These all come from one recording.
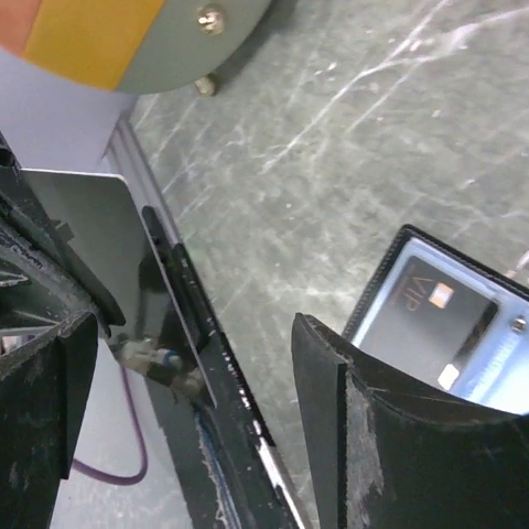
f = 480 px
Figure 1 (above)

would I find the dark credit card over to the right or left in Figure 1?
Right

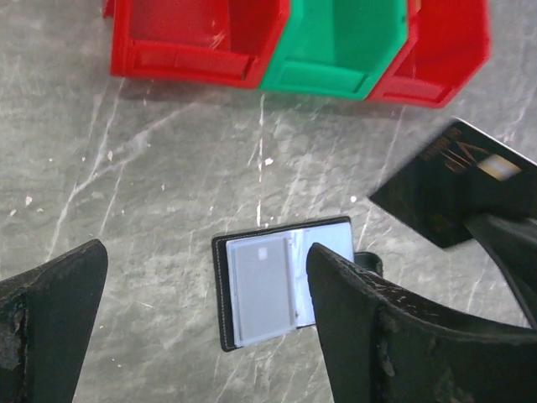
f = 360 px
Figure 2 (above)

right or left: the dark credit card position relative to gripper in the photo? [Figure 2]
Right

